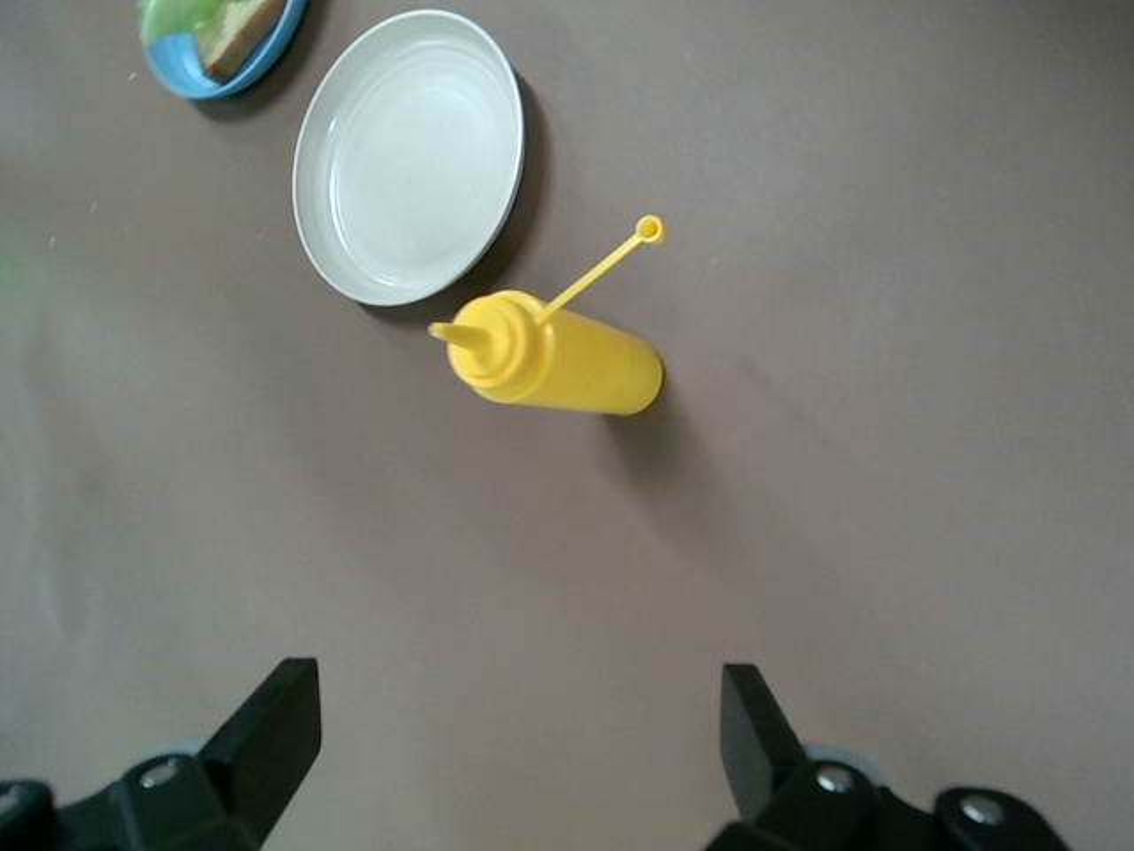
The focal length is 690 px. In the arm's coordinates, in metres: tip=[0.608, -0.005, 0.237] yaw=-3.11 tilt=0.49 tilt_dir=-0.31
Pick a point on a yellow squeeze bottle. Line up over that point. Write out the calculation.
Yellow squeeze bottle: pixel (521, 350)
Spot straight below the gripper: (741, 549)
Offset right in the image ≈ -0.053 m
Offset up in the image ≈ 0.096 m
Image right, in the arm's axes = (cos(yaw), sin(yaw)) = (cos(-3.11), sin(-3.11)) = (-1.000, -0.032)
Image up, in the arm's axes = (-sin(yaw), cos(yaw)) = (0.032, -1.000)
Move = offset right × image right + offset up × image up = -0.053 × (-1.000, -0.032) + 0.096 × (0.032, -1.000) = (0.056, -0.094) m
Target = tip + move = (0.608, -0.005) + (0.056, -0.094) = (0.664, -0.099) m
Length of the move = √(0.056² + (-0.094)²) = 0.109 m
Already lined up (within 0.02 m)? 0.109 ≥ 0.02, so no
